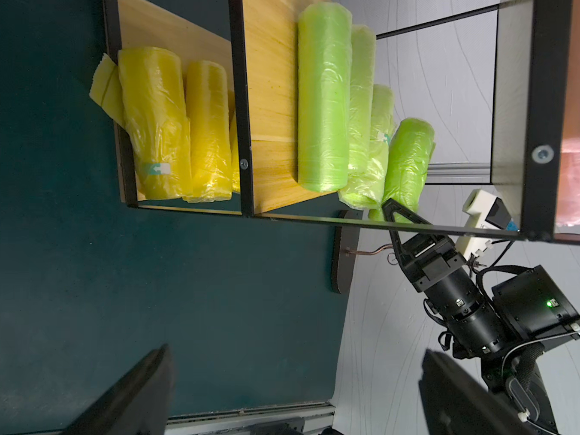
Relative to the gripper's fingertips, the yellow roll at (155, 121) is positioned 12.7 centimeters left, 3.3 centimeters up and 19.9 centimeters forward.
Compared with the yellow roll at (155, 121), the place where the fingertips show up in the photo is lower.
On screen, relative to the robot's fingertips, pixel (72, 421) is lower.
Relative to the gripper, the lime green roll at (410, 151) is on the right.
